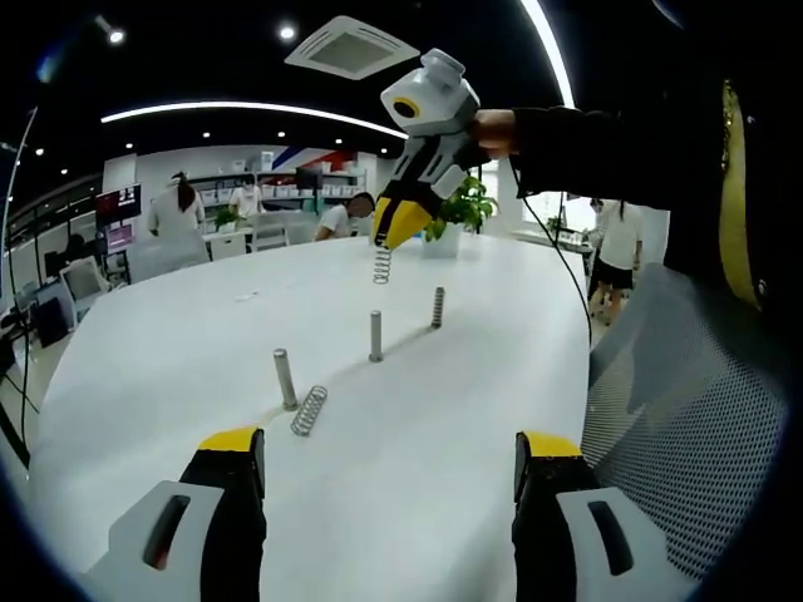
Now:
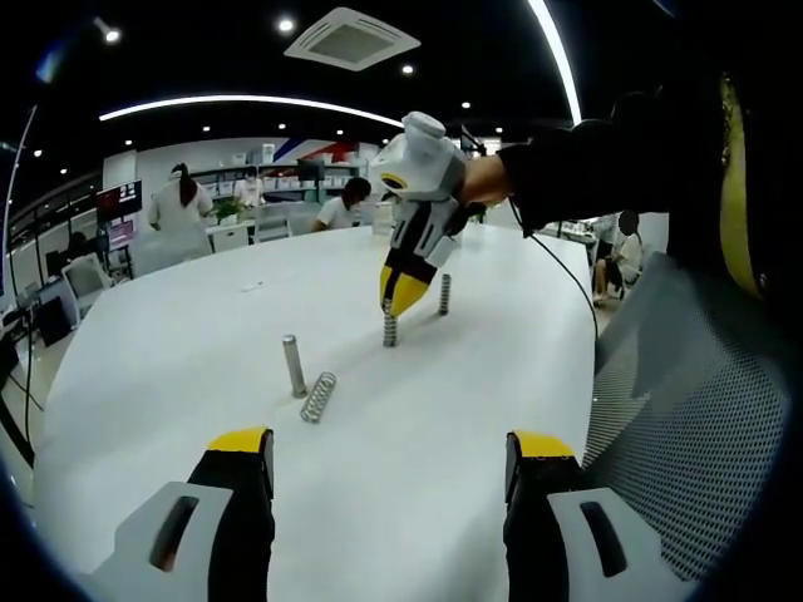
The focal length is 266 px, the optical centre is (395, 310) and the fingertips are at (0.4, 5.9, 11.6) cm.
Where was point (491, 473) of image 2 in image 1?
[493, 480]
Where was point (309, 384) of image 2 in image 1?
[300, 397]
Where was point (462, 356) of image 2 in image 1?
[455, 367]
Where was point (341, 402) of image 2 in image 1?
[332, 414]
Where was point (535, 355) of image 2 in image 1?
[528, 367]
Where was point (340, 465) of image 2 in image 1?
[330, 477]
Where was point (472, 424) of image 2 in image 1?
[467, 434]
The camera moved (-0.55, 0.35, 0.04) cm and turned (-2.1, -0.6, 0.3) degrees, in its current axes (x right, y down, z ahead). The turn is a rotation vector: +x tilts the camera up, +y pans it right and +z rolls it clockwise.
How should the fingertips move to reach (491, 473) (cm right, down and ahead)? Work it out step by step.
Same point in image 1: (493, 480)
Lens distortion: too large to triangulate
Depth: about 14.8 cm
Right of the camera: about 6.5 cm
Down from the camera: about 11.1 cm
From the fingertips = (right, down, depth) - fingertips = (6.5, 11.1, 14.8) - (0.4, 5.9, 11.6) = (6.1, 5.2, 3.2) cm
Is that point where the fingertips would close? no
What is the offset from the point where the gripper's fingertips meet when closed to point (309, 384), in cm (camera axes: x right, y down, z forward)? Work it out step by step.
Same point in image 1: (300, 397)
Lens distortion: small
Without the rotation = (300, 397) rotated by (2.1, 0.6, -0.3) degrees = (305, 387)
Shift in x = 305 - 309 = -4 px, too small to triangulate
Depth: about 23.6 cm
Right of the camera: about -8.2 cm
Down from the camera: about 7.0 cm
From the fingertips = (right, down, depth) - fingertips = (-8.2, 7.0, 23.6) - (0.4, 5.9, 11.6) = (-8.6, 1.1, 12.0) cm
Is that point where the fingertips would close? no
